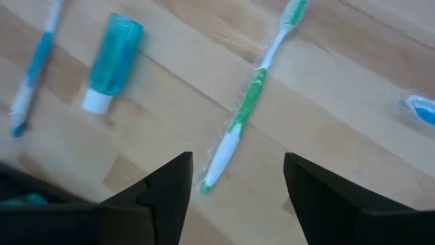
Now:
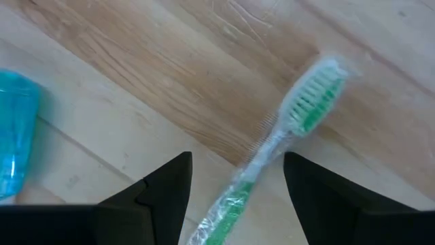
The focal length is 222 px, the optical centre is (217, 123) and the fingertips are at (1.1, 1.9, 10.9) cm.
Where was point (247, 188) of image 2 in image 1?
[263, 72]
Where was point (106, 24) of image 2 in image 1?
out of view
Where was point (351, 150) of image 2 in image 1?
[321, 47]
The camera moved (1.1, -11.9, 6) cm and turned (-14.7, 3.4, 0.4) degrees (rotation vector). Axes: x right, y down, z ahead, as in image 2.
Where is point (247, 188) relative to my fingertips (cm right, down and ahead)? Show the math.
Same point in image 1: (263, 72)
Lens distortion: small
Without the rotation = (263, 72) rotated by (14.7, -3.4, -0.4) degrees = (253, 7)
Disparity in y = 7 - 188 = -181 px
Pixels from centre = 7 - 123 = -116 px
Depth = (focal length * move down - pixels from centre * move ahead) / disparity = (222 * (-11.9) - (-116) * 6) / (-181) = (-2641.8 - (-696)) / (-181) = -1945.8 / (-181) = 10.8 cm
Right of the camera = (x - centre x) * depth / focal length = (247 - 217) * 10.8 / 222 = 1.5 cm
Down from the camera = (y - centre y) * depth / focal length = (188 - 123) * 10.8 / 222 = 3.2 cm
Offset = (right, down, depth) - fingertips = (1.5, 3.2, 10.8) - (1.1, 1.9, 10.9) = (0.4, 1.3, -0.1) cm
Between the fingers? maybe
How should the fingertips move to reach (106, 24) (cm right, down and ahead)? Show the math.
Same point in image 1: out of view, so can't triangulate
Estimated depth: about 10.2 cm
Right of the camera = (x - centre x) * depth / focal length = (106 - 217) * 10.2 / 222 = -5.1 cm
Down from the camera = (y - centre y) * depth / focal length = (24 - 123) * 10.2 / 222 = -4.5 cm
Offset = (right, down, depth) - fingertips = (-5.1, -4.5, 10.2) - (1.1, 1.9, 10.9) = (-6.2, -6.4, -0.7) cm
Between the fingers? no
